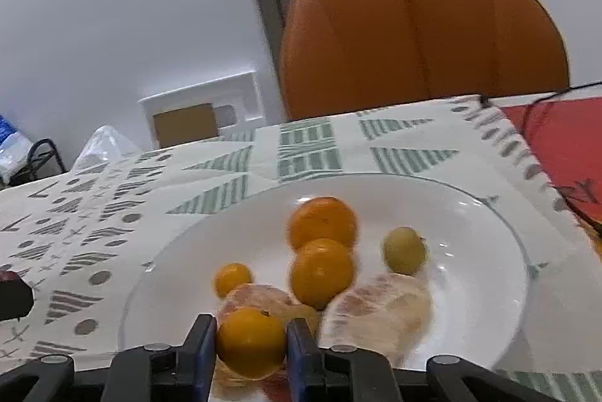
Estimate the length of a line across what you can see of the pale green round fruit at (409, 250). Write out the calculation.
Actual size ≈ 2.5 cm
Endpoints: (382, 246), (426, 254)
Size in pixels = √((426 - 382)² + (254 - 246)²) = 45 px
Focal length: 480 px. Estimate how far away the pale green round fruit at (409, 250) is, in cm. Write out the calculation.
Distance from the camera = focal length · actual size / size in pixels = 480 · 2.5 / 45 = 26.7 cm
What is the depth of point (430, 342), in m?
0.211
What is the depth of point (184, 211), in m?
0.404
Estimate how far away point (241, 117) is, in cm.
175.1
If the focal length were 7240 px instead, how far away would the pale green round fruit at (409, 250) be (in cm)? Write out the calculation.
Distance from the camera = focal length · actual size / size in pixels = 7240 · 2.5 / 45 = 402.2 cm
